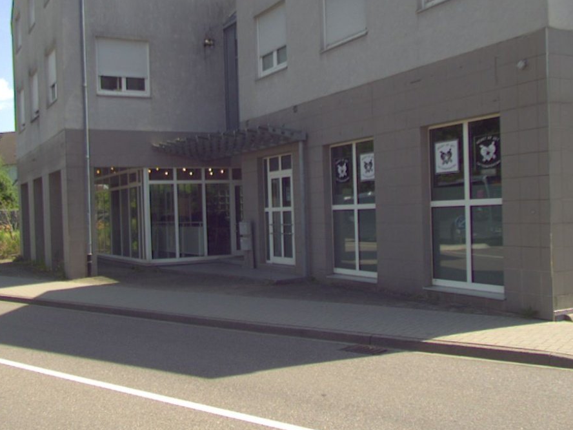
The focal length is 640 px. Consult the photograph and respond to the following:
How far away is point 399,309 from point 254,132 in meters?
6.76

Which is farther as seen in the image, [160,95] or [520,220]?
[160,95]

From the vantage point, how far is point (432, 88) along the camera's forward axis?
34.2ft

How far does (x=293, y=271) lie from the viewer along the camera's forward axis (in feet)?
46.4

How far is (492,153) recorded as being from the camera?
972cm

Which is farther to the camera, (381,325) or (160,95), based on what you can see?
(160,95)

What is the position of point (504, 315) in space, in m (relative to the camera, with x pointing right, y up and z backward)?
(2.95, -1.34, -9.29)

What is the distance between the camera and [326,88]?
12.8 m

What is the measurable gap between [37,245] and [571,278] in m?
16.2

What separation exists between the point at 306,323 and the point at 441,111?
3.89 metres

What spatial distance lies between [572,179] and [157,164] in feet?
35.1

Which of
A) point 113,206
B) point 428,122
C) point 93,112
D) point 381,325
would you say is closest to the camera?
point 381,325

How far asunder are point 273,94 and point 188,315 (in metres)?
6.16

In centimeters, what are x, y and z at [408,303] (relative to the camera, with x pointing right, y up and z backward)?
(192, -136, -1059)

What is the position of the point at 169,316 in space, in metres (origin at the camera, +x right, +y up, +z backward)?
(-1.87, -1.57, -10.07)

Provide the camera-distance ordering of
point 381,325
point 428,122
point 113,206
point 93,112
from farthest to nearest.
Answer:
1. point 113,206
2. point 93,112
3. point 428,122
4. point 381,325

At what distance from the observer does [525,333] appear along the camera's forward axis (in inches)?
312

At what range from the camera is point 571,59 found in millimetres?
8920

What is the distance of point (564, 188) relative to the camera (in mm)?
8742

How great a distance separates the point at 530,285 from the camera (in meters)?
9.02

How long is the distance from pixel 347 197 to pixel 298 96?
2383 millimetres

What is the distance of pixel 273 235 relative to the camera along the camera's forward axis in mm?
15218

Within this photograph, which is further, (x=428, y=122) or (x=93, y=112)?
(x=93, y=112)
